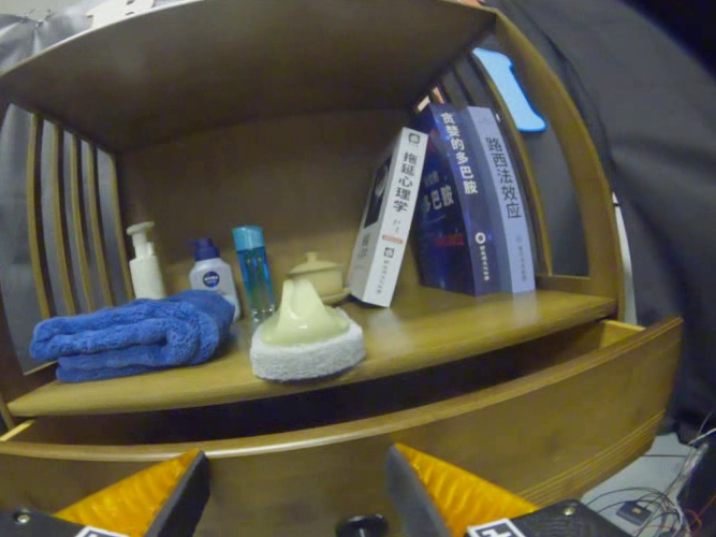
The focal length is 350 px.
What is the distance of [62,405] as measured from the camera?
0.168 meters

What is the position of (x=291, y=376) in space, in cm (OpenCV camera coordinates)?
(-3.8, 7.1, 19.1)

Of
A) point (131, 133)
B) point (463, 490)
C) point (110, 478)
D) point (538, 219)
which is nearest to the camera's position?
point (463, 490)

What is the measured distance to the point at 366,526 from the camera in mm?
129

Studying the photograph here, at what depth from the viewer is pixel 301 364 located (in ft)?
0.629

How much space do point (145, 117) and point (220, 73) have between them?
14.3 cm

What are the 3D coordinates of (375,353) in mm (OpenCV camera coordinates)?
(12, 63, 222)

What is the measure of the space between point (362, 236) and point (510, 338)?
1.026 feet

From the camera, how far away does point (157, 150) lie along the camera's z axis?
19.61 inches

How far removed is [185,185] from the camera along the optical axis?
0.510m

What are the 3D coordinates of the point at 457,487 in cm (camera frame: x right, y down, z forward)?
(3.9, 8.3, 9.6)

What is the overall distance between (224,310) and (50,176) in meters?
0.299

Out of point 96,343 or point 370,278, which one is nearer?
point 96,343

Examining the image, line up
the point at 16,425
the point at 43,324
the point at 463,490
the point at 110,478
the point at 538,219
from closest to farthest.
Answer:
1. the point at 463,490
2. the point at 110,478
3. the point at 16,425
4. the point at 43,324
5. the point at 538,219

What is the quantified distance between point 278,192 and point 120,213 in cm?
26.4

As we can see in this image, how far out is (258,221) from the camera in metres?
0.534

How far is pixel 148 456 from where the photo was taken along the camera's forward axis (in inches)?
4.79

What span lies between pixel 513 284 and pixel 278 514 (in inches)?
13.27

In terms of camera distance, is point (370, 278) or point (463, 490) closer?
point (463, 490)

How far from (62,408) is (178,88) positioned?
0.437m

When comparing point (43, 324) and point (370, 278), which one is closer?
point (43, 324)

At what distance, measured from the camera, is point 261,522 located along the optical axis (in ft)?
0.409

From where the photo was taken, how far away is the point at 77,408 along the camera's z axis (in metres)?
0.170
